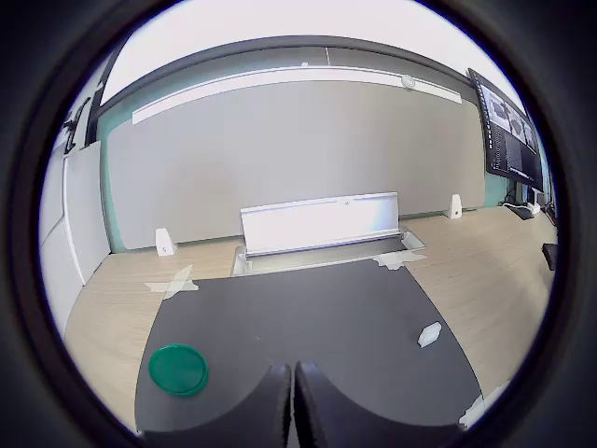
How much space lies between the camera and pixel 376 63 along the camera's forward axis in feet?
1.340

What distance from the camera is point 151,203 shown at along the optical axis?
0.470 meters

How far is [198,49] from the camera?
1.110ft

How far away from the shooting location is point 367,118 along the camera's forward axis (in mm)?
451

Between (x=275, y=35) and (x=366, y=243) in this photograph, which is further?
(x=366, y=243)

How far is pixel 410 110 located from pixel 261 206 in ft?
1.228

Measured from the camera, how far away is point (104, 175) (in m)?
0.461

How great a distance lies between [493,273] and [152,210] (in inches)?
27.13

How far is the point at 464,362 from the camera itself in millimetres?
185

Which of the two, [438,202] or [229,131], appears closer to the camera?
[229,131]

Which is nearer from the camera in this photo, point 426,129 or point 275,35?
point 275,35

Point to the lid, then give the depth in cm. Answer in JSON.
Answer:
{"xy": [177, 370], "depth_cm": 22.2}

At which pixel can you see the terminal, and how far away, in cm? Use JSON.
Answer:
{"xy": [430, 333], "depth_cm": 23.1}

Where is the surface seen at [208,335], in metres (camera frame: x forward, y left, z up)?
(0.288, 0.116, -0.131)

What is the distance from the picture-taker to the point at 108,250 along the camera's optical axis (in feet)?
1.729

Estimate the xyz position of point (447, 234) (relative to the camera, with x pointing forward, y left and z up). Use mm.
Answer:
(474, -308, -7)

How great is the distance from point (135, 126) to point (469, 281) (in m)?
0.700

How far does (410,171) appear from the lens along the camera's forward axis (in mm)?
505

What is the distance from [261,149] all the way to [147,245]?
0.341 meters
